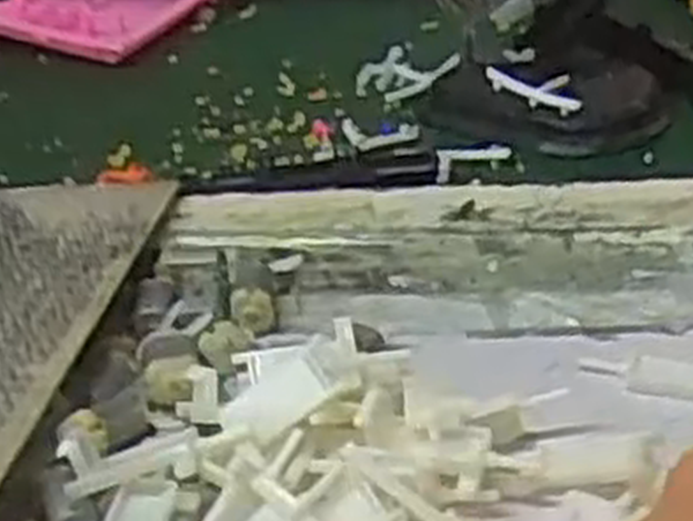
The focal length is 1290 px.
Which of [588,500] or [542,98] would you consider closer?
[588,500]

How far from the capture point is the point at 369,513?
0.380 metres

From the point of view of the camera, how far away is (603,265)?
505 millimetres

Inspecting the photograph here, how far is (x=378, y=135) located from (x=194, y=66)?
0.497ft

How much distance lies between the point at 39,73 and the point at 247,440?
1.295 ft

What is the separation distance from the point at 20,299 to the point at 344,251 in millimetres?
129

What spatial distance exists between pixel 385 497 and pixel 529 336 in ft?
0.383

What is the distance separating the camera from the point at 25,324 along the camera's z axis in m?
0.456

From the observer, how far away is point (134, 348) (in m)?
0.482

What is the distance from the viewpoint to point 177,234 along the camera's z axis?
1.757 feet

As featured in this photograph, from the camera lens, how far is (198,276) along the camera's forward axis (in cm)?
51.1

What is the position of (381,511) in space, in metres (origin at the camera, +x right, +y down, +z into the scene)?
(0.010, 0.074, 0.380)

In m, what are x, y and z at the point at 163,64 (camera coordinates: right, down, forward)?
(-0.102, -0.109, 0.721)

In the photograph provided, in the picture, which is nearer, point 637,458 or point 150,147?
point 637,458

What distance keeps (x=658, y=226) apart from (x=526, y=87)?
0.131m

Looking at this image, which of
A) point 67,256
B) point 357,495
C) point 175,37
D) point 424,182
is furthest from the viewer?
point 175,37

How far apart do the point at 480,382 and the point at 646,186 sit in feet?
0.412

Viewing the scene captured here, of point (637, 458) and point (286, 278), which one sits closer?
point (637, 458)

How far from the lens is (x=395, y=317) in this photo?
49.7 cm

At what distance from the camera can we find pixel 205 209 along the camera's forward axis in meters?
0.554

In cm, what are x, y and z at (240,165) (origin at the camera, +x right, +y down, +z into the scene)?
(-5.0, -4.5, 61.1)

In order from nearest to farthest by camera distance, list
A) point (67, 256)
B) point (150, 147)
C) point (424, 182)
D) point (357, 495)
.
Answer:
point (357, 495) → point (67, 256) → point (424, 182) → point (150, 147)

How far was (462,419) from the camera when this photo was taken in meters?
0.406
